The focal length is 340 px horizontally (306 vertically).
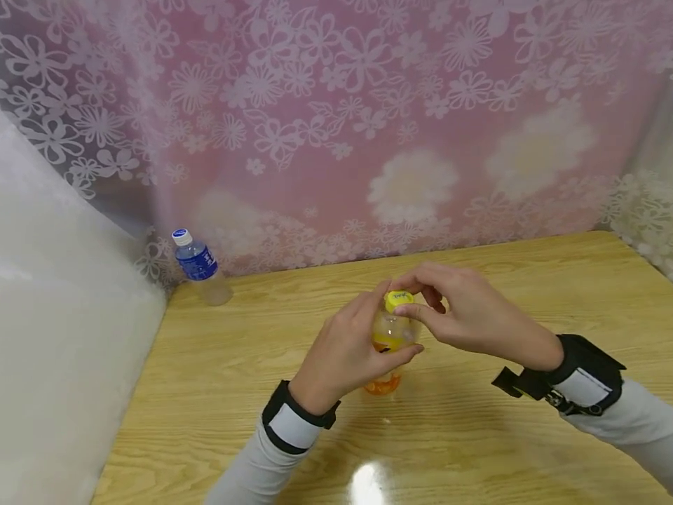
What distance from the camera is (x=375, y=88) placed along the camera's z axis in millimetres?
499

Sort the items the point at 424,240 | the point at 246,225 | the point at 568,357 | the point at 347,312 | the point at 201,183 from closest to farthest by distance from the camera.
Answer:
the point at 568,357
the point at 347,312
the point at 201,183
the point at 246,225
the point at 424,240

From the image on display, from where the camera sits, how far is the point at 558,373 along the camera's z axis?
0.987 ft

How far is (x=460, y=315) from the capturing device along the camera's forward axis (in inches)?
12.95

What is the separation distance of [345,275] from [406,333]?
360 millimetres

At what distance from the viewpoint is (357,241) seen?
755mm

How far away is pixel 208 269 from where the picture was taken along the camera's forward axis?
66.5cm

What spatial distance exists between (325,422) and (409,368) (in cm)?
26.2

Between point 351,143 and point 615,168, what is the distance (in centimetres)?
51.5

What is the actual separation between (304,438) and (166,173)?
48.6 cm

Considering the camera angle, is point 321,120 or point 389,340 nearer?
point 389,340

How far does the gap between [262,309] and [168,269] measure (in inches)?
9.63

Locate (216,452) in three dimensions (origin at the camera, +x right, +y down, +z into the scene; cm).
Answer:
(-18.5, 34.0, 50.8)

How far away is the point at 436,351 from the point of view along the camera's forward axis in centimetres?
61.5

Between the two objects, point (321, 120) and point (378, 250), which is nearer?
point (321, 120)

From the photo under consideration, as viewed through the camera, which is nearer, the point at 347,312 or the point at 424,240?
the point at 347,312

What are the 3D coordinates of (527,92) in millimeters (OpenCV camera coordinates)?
(291, -271, 532)

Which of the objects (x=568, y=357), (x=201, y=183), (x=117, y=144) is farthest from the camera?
(x=201, y=183)

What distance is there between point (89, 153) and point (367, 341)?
509mm

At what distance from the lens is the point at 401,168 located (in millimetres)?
634

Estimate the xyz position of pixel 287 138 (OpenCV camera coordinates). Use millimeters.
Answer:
(-80, -205, 545)

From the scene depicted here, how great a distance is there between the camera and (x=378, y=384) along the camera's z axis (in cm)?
48.2

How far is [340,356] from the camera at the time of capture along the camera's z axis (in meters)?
0.37
